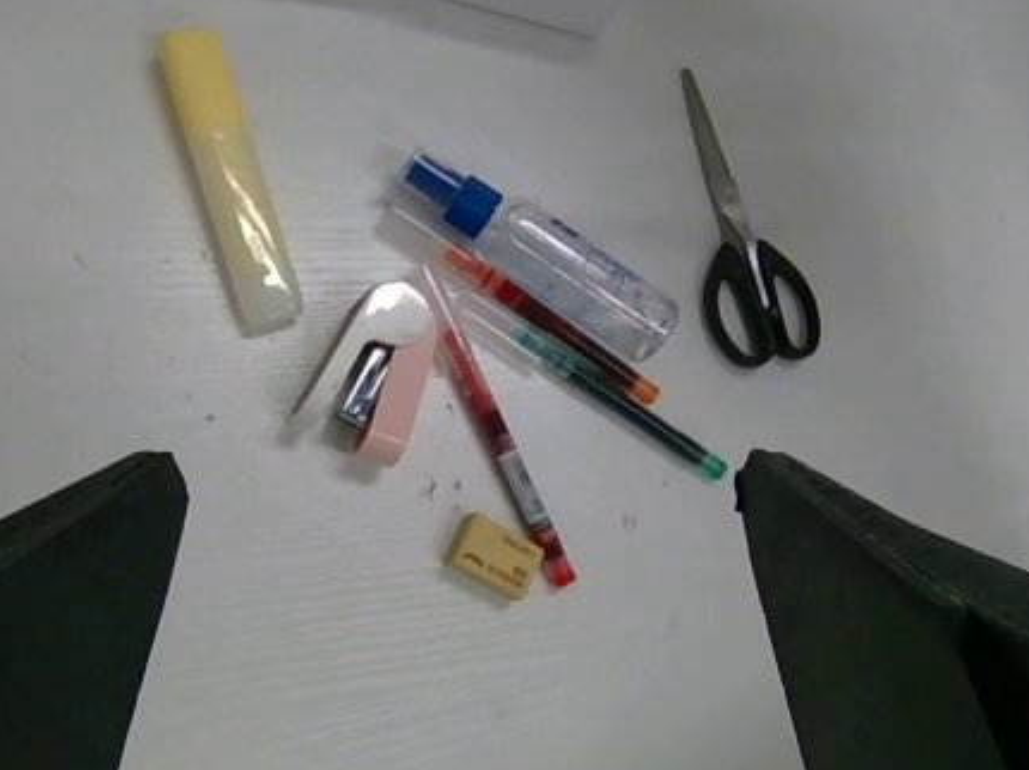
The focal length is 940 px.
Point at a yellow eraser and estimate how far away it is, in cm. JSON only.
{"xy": [486, 553], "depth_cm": 35.8}
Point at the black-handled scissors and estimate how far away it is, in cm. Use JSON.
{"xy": [747, 266], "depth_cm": 44.9}
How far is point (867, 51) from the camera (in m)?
0.538
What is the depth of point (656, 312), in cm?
39.9
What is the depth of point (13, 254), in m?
0.326
